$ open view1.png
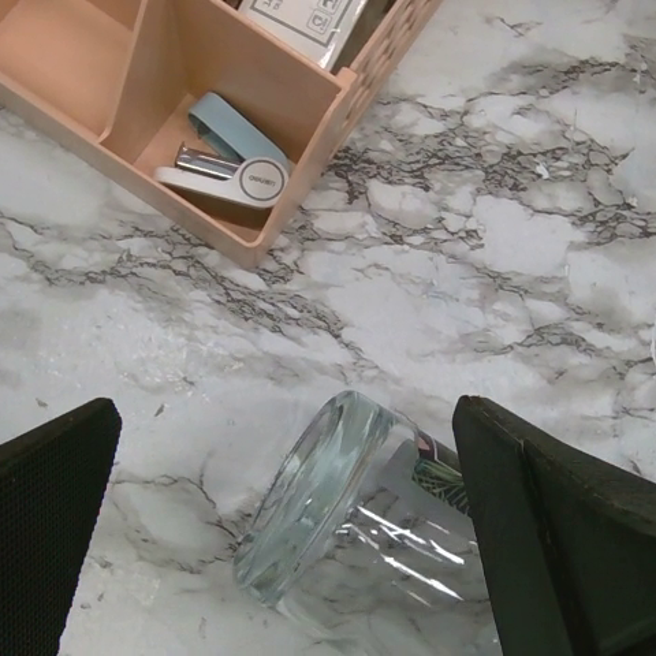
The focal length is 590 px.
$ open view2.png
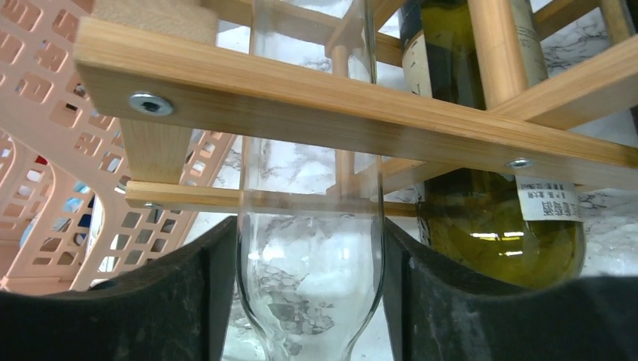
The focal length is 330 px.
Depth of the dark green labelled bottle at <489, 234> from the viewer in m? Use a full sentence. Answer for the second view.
In camera coordinates, the dark green labelled bottle at <489, 234> has a depth of 0.147 m.
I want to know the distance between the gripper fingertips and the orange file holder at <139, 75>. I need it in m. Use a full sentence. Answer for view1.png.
The straight-line distance between the gripper tips and the orange file holder at <139, 75> is 0.178 m.
